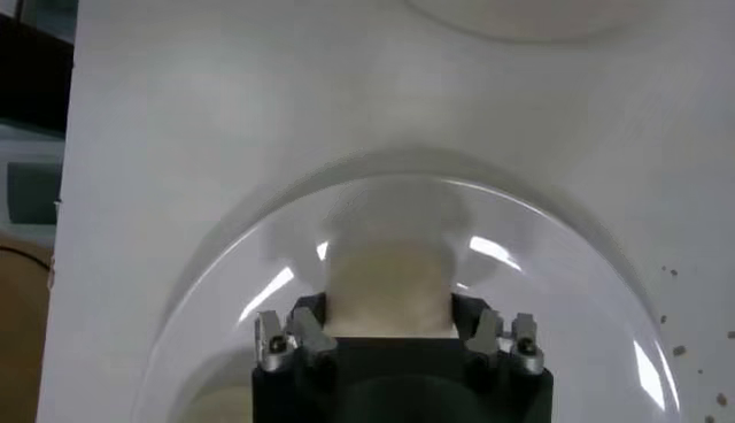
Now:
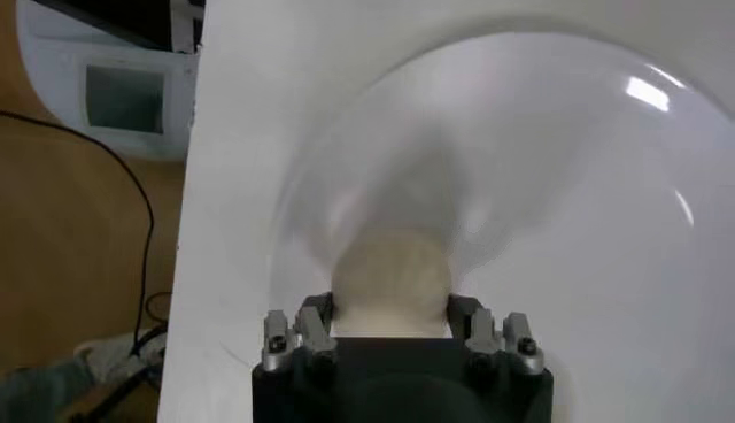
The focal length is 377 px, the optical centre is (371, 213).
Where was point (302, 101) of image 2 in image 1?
[172, 249]
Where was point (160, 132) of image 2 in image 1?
hidden
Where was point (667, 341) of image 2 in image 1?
out of view
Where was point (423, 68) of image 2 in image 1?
[286, 214]
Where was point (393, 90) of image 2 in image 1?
[257, 238]
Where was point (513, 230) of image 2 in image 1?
hidden
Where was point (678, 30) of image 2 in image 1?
[538, 149]
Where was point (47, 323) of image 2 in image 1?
out of view
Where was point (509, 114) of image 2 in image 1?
[383, 247]
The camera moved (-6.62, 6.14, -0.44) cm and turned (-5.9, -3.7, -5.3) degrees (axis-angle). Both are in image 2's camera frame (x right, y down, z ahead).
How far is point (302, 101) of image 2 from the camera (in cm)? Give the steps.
Match in image 1: (172, 249)
Lens distortion: small
Without the rotation = (172, 249) rotated by (5.9, 3.7, 5.3) degrees = (202, 193)
Disparity in x = 202 − 302 = -100 px
Pixels from centre = 202 − 371 = -169 px
Depth = (focal length × move right − pixels from centre × move ahead) / disparity = (377 × (-6.62) − (-169) × (-0.44)) / (-100) = (-2495.74 − 74.36) / (-100) = -2570.1 / (-100) = 25.7 cm
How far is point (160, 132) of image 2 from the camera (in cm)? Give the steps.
Match in image 1: hidden, so can't triangulate
Estimated depth ≈ 78.7 cm
